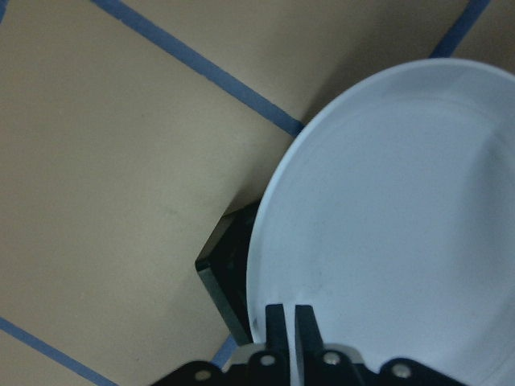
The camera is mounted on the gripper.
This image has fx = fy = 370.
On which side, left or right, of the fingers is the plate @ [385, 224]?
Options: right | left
right
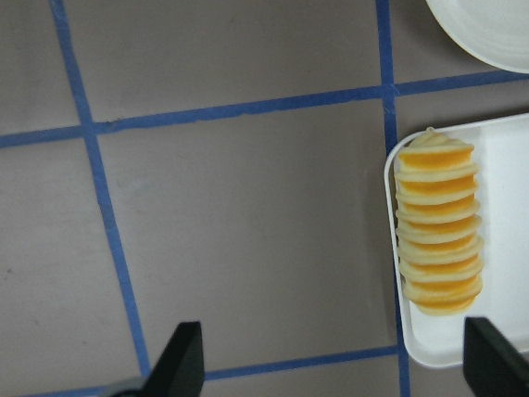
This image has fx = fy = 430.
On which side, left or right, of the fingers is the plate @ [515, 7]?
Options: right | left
right
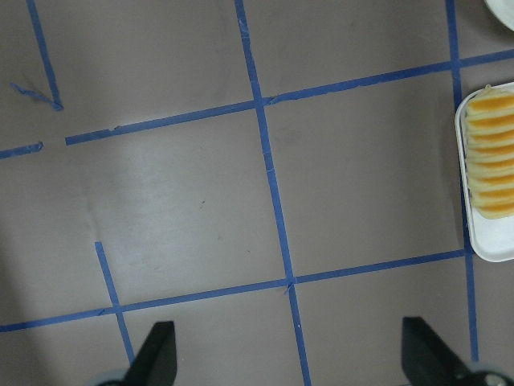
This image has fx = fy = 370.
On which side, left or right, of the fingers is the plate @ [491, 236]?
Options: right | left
right
